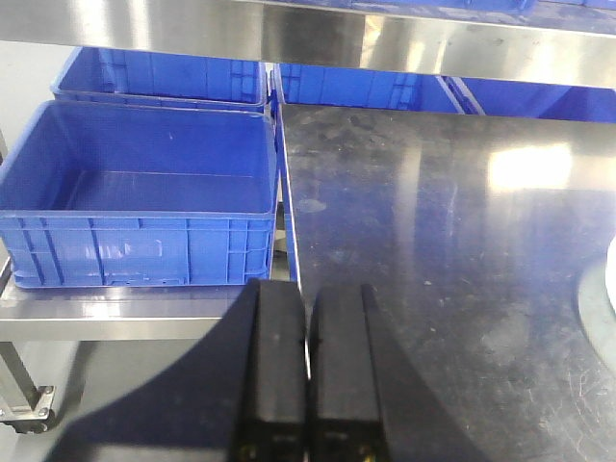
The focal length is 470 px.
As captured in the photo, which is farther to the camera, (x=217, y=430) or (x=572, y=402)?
(x=572, y=402)

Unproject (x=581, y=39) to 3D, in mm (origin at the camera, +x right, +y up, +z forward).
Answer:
(318, 189, 516)

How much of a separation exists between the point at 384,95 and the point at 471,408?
3.182 ft

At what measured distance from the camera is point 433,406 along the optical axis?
0.077 metres

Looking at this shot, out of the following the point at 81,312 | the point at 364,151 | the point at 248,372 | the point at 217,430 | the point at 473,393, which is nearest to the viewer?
the point at 217,430

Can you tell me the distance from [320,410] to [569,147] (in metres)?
0.542

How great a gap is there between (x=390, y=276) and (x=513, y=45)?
0.327 m

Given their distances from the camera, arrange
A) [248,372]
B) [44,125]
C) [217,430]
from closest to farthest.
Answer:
1. [217,430]
2. [248,372]
3. [44,125]

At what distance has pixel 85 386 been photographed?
1050mm

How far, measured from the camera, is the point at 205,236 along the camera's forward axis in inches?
29.56

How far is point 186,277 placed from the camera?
0.807 metres

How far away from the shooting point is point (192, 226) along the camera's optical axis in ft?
2.403

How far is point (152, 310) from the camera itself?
77.6cm

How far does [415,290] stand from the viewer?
34.5cm

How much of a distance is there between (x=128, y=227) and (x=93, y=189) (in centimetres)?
34.0

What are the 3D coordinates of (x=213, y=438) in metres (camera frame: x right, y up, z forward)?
(-0.011, -0.030, 0.062)

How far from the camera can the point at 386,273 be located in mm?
353

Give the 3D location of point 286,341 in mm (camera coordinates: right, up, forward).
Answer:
(-2, -28, 99)

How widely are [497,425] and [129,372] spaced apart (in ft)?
3.313

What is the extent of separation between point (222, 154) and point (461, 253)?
749mm

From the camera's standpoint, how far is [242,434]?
0.237ft

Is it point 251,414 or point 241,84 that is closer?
point 251,414

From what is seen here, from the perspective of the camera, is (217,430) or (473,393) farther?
(473,393)
